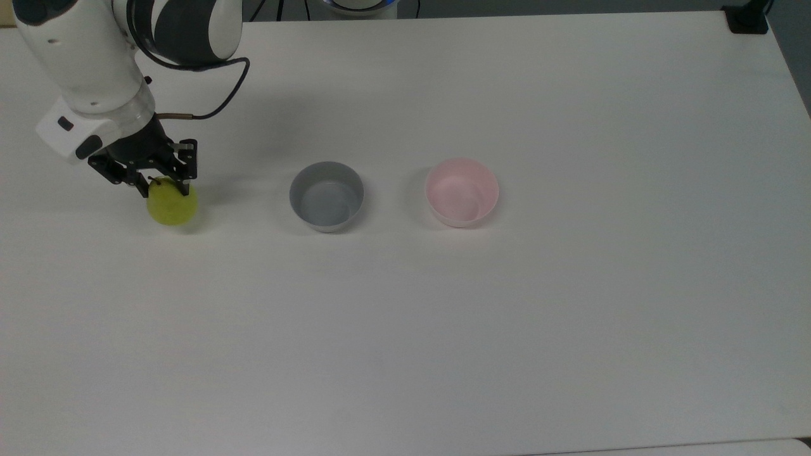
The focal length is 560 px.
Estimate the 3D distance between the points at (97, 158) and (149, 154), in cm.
8.8
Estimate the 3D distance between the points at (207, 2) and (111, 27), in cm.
9.8
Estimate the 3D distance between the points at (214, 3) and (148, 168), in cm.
28.3
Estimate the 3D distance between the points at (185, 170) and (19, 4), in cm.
29.5
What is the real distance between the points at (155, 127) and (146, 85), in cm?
6.2
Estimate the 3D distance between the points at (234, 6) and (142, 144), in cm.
21.3
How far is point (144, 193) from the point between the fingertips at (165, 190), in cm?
2.9
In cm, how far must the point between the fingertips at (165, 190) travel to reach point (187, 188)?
3.7
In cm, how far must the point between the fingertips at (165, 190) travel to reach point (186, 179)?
4.5
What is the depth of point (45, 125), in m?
0.63
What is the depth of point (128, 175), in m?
0.77
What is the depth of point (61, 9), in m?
0.52
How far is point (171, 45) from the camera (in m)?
0.59
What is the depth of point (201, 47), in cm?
59.1
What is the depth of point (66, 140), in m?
0.62
